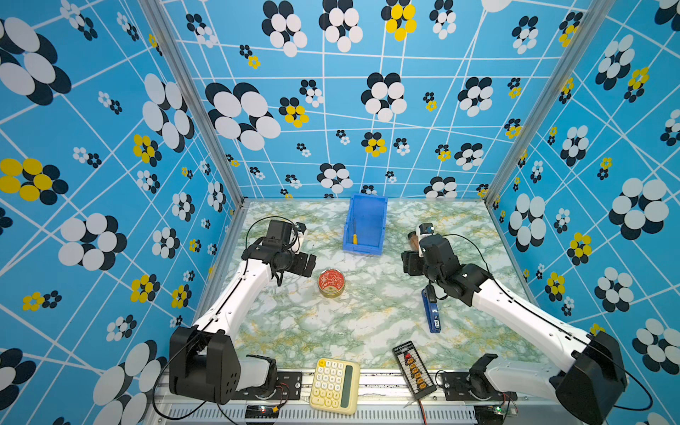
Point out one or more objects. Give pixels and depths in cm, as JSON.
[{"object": "yellow handled screwdriver", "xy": [355, 239], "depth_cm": 106.3}, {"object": "blue plastic bin", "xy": [366, 220], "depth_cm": 116.5}, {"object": "round red gold tin", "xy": [331, 282], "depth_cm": 92.0}]
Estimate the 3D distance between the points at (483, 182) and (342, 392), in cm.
102.6
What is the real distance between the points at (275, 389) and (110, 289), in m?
0.486
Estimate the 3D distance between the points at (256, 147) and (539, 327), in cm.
104.9
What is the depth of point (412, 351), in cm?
79.6
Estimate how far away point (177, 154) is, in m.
0.838
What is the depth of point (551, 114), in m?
0.888
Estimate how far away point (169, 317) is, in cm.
80.5
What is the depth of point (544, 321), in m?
0.457
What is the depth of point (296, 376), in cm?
76.3
